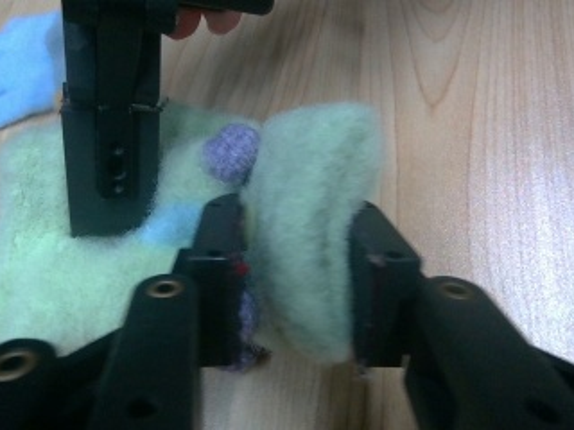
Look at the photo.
Can you estimate how far the spot at pixel 409,49 is from the spot at pixel 313,258, in inches? Return JSON. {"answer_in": 4.3}
Tell me the distance from the viewpoint to the spot at pixel 313,258. (Unit: inches) Return JSON. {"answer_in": 3.3}
distance from camera to the spot at pixel 487,97, in inches? Return JSON. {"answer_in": 5.4}
Tell me which of the spot at pixel 463,219 and the spot at pixel 345,34 is more distant from the lens. Return JSON. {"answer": "spot at pixel 345,34"}
Which one is farther, camera-wise: the spot at pixel 409,49 or the spot at pixel 549,92? Return JSON. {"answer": "spot at pixel 409,49"}
Could you estimate how far the spot at pixel 411,61 is from the camera, in inches? Return JSON. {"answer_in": 5.9}
Give an estimate of the distance between the spot at pixel 345,34 and the spot at pixel 463,219. (Unit: inches) Return JSON. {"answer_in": 3.7}
